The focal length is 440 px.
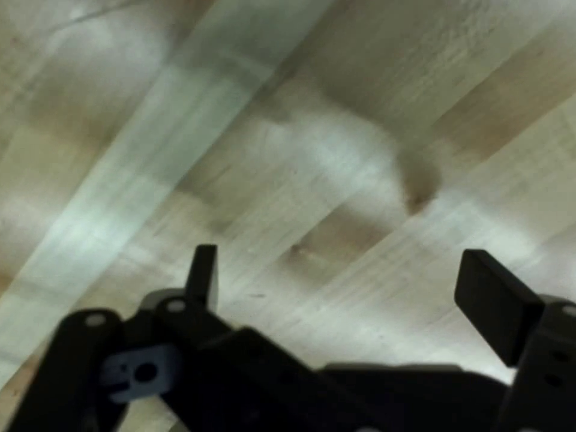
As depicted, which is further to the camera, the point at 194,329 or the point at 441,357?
the point at 441,357

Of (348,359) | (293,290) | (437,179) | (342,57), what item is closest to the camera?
(342,57)

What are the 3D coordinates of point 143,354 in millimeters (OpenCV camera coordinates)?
(-36, 34, 107)

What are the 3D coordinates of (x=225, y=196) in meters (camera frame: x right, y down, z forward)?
(-0.023, -0.007, 0.159)

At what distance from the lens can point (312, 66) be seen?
13.9 cm

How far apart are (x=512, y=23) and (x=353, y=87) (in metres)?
0.050

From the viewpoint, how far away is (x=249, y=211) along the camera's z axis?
16.4cm

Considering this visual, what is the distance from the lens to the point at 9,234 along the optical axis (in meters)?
0.159

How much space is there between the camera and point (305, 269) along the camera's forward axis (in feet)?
0.617

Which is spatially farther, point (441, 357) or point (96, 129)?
point (441, 357)

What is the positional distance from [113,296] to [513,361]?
5.90 inches

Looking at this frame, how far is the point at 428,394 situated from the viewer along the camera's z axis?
0.089 m

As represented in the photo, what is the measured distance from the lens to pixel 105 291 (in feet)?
0.596

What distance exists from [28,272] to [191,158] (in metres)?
0.086

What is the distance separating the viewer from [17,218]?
0.511 feet

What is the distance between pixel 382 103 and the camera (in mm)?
149

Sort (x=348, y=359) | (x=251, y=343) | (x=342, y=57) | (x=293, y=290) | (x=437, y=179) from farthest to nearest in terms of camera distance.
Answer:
(x=348, y=359) → (x=293, y=290) → (x=437, y=179) → (x=342, y=57) → (x=251, y=343)

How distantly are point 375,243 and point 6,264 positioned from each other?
148 mm

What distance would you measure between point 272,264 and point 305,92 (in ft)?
0.241

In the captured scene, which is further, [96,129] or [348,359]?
[348,359]

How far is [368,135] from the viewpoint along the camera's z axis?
0.155m

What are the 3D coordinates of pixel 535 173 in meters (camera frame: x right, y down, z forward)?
(0.093, -0.016, 0.172)

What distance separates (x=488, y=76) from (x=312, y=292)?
0.108m
